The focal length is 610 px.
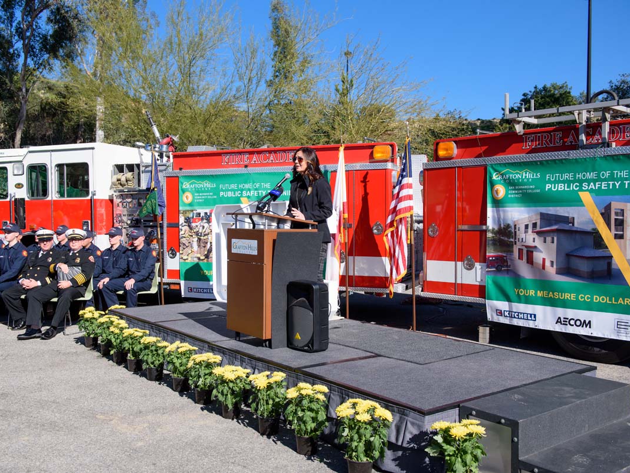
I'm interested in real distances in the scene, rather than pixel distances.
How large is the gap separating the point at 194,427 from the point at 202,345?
1366 mm

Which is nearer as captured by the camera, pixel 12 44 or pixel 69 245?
pixel 69 245

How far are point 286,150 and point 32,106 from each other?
28.5 metres

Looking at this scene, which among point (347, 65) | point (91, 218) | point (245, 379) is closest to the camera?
point (245, 379)

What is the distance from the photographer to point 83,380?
22.4 feet

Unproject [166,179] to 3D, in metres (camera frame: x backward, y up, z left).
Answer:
(-11.06, 1.03, 2.70)

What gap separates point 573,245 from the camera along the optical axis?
7346 mm

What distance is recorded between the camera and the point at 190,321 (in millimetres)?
7763

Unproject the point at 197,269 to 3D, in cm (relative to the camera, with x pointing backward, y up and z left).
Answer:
(-1053, -57, 203)

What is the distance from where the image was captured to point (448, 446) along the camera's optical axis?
366 cm

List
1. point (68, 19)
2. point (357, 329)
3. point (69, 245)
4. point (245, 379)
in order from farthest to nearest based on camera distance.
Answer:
1. point (68, 19)
2. point (69, 245)
3. point (357, 329)
4. point (245, 379)

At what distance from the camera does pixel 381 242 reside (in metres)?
9.12

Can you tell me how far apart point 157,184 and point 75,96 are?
54.1 ft

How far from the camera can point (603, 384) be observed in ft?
15.4

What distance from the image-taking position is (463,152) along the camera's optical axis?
855 centimetres

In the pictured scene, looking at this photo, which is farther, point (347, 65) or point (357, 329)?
point (347, 65)

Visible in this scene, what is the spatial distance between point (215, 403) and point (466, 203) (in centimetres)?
444

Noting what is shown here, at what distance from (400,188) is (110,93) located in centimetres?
1714

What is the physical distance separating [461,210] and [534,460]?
16.6ft

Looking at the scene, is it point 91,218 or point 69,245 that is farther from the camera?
point 91,218

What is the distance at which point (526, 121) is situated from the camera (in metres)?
8.15

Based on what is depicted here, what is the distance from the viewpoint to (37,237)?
1010cm

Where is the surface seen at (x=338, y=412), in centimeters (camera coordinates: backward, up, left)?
(-423, -122, -17)
